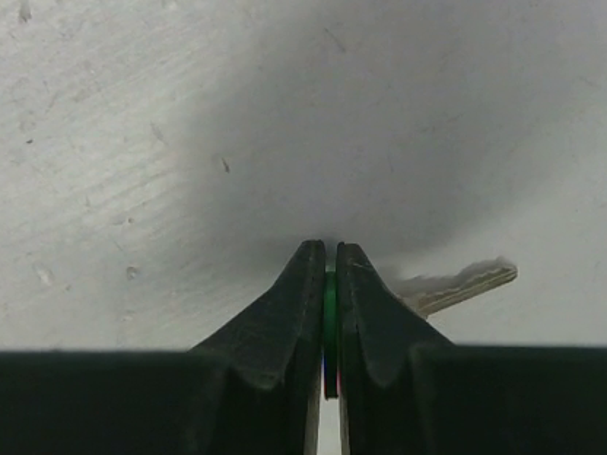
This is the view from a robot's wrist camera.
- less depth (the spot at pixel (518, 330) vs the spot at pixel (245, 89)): The spot at pixel (245, 89)
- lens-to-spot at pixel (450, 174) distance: 14.3 cm
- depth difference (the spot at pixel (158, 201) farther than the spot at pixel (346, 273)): 2.1 cm
